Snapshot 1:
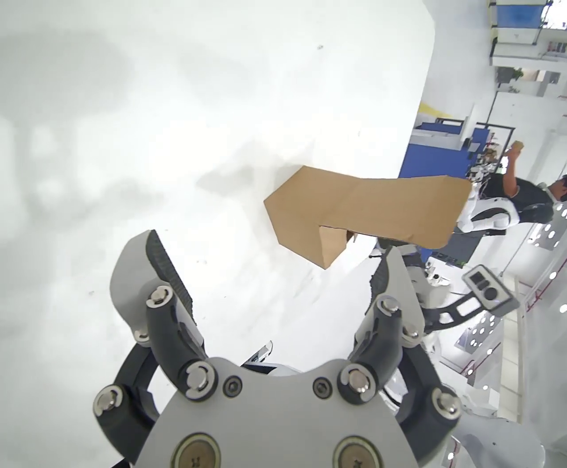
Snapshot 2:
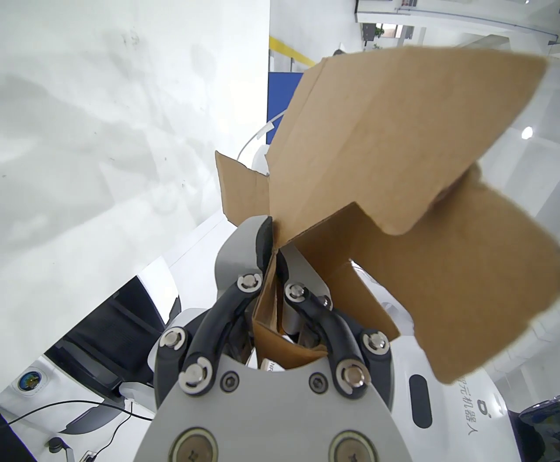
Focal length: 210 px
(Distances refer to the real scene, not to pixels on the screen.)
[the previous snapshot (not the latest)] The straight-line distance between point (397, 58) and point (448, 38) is 364.1 centimetres.
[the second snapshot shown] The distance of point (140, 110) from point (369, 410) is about 34.2 centimetres.
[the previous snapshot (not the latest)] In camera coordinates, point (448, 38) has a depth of 239.1 centimetres.
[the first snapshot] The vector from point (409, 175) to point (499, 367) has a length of 804.4 centimetres.
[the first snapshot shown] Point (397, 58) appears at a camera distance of 34.3 centimetres.
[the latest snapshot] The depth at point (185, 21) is 27.1 centimetres.
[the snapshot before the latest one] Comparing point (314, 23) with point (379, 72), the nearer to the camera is point (314, 23).
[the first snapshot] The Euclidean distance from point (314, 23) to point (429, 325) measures 38.9 centimetres.
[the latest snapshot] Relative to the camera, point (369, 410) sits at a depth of 5.2 centimetres.
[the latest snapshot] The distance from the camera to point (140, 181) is 27.7 centimetres.
